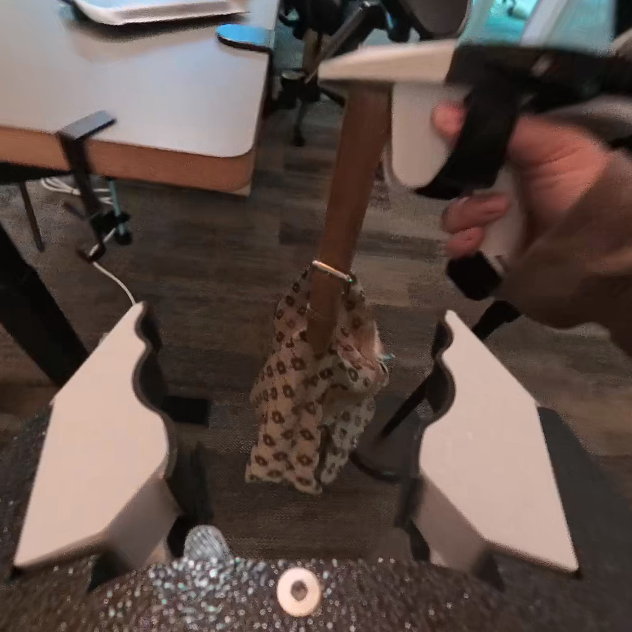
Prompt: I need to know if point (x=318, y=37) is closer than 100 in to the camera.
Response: Yes.

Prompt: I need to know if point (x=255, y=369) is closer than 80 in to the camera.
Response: Yes.

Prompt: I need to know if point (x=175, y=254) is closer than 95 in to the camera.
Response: Yes.

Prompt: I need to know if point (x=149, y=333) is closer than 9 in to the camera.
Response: Yes.

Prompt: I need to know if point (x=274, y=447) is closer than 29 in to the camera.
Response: Yes.

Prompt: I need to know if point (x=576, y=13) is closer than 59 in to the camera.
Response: No.

